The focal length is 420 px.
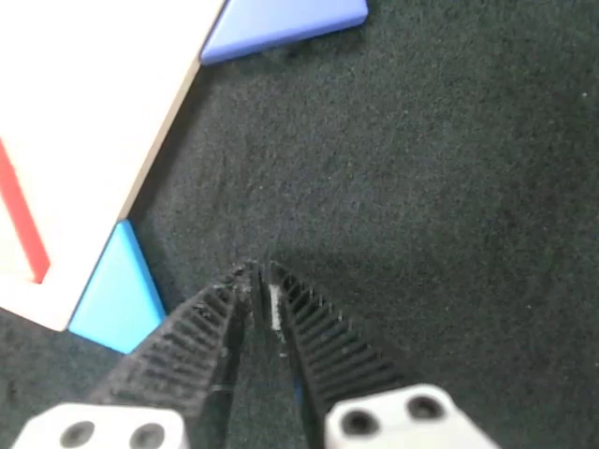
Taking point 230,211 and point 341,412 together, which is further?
point 230,211

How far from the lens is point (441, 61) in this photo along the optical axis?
0.428 feet

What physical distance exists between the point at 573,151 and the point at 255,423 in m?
0.134

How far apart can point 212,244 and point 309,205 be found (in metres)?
0.032

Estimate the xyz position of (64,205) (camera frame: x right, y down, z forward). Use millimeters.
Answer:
(-65, -4, 120)

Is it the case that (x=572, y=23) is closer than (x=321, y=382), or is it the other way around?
(x=321, y=382)

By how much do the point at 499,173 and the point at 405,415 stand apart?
0.293 feet

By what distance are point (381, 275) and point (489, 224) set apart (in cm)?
3.8

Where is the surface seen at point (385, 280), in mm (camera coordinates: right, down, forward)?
(29, 20, 136)

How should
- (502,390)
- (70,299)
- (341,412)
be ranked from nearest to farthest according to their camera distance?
(341,412)
(70,299)
(502,390)

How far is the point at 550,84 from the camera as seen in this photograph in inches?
5.24

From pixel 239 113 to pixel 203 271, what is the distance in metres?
0.050

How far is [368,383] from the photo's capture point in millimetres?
86

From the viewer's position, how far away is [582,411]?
0.472ft

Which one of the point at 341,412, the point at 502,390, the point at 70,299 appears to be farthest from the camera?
the point at 502,390

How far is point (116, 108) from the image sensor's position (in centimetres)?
11.9

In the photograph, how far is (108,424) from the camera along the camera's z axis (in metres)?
0.074

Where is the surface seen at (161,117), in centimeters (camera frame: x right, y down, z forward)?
(-3.7, -2.8, 11.9)

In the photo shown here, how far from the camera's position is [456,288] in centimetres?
13.7

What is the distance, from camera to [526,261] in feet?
0.453

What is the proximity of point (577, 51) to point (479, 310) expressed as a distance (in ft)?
0.285

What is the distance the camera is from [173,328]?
0.101 m
